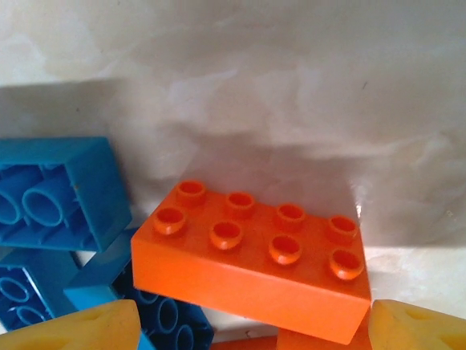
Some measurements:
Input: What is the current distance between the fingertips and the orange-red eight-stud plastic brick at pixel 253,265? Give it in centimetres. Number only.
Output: 2.2
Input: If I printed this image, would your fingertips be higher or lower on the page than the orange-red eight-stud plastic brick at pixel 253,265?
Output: lower
